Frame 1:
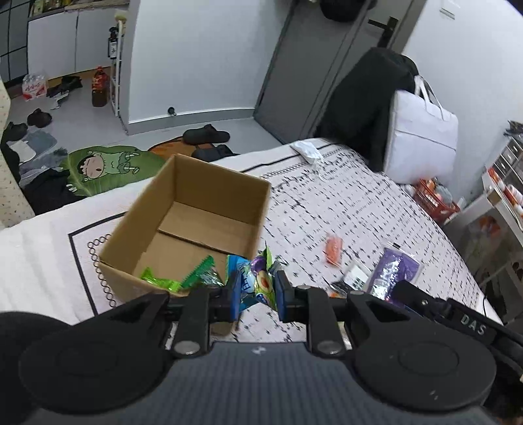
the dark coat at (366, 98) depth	598 mm
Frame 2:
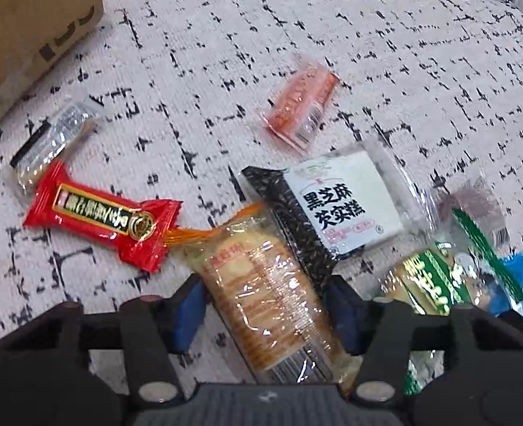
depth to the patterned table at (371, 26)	265 mm
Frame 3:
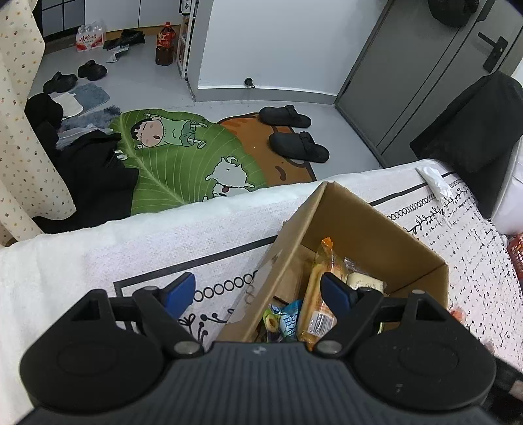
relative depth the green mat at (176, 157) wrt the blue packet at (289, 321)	678 mm
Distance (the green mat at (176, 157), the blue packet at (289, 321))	823 mm
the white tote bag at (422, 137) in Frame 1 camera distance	605 mm
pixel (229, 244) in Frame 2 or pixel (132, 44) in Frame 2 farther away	pixel (132, 44) in Frame 2
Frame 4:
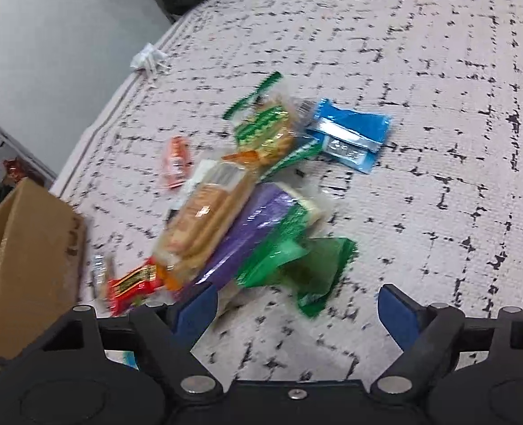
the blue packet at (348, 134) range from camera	223 mm
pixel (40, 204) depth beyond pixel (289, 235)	134 mm
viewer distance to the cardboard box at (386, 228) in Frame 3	199 mm
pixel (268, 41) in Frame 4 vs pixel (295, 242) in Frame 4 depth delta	200 mm
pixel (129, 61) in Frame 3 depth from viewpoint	1192 mm
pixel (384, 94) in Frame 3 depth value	1106 mm
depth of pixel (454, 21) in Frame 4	248 mm
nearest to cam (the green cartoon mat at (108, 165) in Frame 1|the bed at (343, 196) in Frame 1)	the bed
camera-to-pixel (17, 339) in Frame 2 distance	72 mm
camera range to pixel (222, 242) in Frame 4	212 mm
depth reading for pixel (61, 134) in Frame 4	1255 mm
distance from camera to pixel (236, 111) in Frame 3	1125 mm
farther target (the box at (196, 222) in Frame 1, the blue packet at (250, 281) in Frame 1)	the box
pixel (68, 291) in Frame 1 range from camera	249 mm
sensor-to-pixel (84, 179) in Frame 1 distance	902 mm
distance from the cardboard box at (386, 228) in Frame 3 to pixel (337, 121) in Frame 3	1365 mm
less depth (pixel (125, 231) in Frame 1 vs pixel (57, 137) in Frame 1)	pixel (125, 231) in Frame 1
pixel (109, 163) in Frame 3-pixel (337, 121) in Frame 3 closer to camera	pixel (109, 163) in Frame 3
